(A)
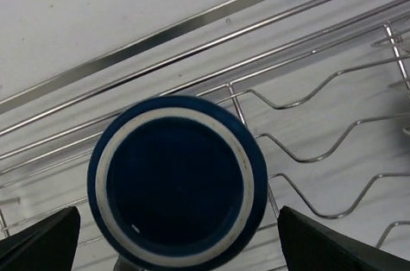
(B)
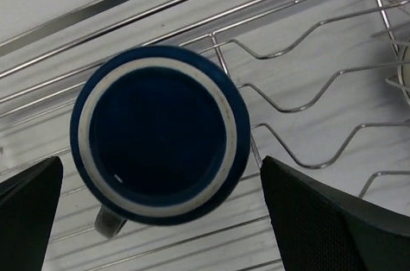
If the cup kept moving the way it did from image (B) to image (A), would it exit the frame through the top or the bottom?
The bottom
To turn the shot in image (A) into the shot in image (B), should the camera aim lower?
Yes
